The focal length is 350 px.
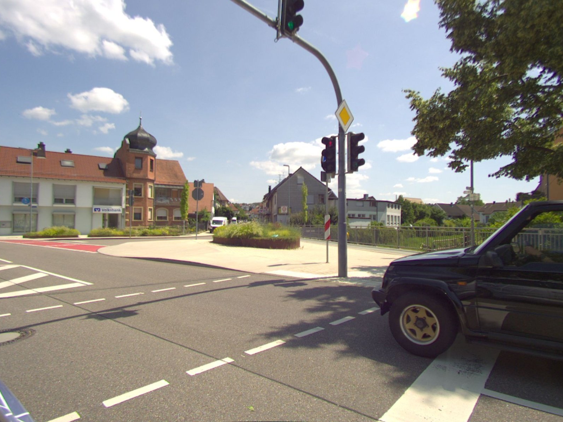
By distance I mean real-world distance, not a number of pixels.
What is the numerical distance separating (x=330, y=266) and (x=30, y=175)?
33.9m

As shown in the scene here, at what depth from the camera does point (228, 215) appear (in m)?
73.3

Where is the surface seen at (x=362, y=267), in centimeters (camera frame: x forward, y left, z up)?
(1024, -234, -160)

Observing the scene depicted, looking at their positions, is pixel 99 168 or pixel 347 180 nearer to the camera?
pixel 347 180

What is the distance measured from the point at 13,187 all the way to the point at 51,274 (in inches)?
1312

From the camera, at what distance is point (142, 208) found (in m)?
42.5

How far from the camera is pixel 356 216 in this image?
66.5m

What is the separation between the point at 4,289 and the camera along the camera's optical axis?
736 centimetres

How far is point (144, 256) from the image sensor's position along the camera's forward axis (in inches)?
529

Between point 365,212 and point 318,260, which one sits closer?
point 318,260

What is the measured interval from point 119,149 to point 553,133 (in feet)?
150

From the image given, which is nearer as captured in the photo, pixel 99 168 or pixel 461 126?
pixel 461 126

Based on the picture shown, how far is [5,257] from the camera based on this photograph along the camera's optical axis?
46.7 feet

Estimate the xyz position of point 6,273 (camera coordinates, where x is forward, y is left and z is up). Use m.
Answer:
(9.57, 7.66, -1.68)

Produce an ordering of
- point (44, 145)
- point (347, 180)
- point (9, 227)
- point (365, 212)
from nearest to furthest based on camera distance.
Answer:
1. point (347, 180)
2. point (9, 227)
3. point (44, 145)
4. point (365, 212)

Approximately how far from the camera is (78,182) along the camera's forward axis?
3841 centimetres

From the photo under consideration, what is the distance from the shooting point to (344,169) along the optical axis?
855 centimetres

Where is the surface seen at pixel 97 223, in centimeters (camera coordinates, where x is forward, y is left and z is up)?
(3987, 2117, -138)

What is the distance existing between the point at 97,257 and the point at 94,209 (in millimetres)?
29057

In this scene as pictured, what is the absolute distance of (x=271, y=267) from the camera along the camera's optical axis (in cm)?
1029

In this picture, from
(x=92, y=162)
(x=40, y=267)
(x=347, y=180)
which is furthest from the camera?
(x=92, y=162)

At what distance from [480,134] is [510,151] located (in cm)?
182

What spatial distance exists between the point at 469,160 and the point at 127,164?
3891 cm
